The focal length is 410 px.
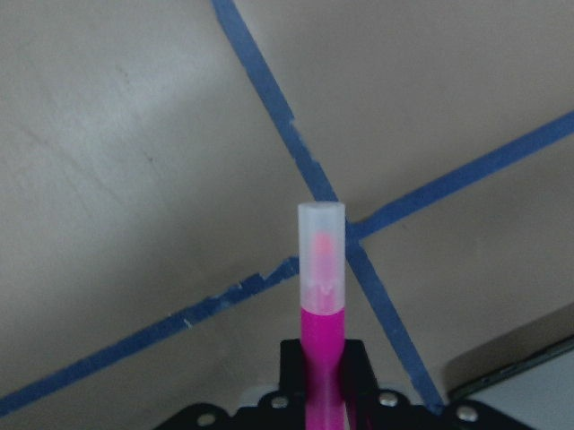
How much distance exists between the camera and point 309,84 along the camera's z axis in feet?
0.623

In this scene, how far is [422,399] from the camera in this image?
22.2cm

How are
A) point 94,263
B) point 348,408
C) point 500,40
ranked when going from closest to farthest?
point 348,408
point 500,40
point 94,263

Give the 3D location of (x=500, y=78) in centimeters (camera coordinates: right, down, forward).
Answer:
(9.5, -6.2, 18.9)

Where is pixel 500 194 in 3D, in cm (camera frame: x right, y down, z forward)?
(10.1, -0.9, 20.0)

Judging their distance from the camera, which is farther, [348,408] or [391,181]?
[391,181]

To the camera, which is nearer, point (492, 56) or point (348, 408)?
point (348, 408)

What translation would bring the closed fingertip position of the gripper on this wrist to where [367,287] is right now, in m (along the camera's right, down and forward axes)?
(0.027, -0.022, 0.049)

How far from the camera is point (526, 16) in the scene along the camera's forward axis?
183 mm

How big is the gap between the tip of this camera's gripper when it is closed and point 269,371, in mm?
69

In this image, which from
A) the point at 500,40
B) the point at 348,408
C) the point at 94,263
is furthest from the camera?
the point at 94,263

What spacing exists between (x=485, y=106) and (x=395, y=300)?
0.103 m

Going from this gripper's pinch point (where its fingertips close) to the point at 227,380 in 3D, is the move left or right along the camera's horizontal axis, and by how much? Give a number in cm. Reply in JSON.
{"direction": "left", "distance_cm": 4.6}

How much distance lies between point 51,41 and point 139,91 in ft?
0.145

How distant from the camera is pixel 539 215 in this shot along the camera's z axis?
7.95 inches

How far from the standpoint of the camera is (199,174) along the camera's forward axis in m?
0.198

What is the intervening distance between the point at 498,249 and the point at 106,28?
0.212 metres

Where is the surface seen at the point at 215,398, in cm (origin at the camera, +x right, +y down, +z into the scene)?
(-4.1, 9.9, 22.3)

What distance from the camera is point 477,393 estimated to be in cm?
21.4

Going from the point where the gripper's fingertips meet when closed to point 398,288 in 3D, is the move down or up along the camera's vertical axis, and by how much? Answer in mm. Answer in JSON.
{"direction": "up", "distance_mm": 21}

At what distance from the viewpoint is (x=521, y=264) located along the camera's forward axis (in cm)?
20.7

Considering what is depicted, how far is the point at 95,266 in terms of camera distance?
208 mm

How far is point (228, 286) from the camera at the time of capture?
0.690ft

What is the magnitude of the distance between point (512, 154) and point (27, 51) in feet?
0.752

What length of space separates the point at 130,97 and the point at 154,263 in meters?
0.081
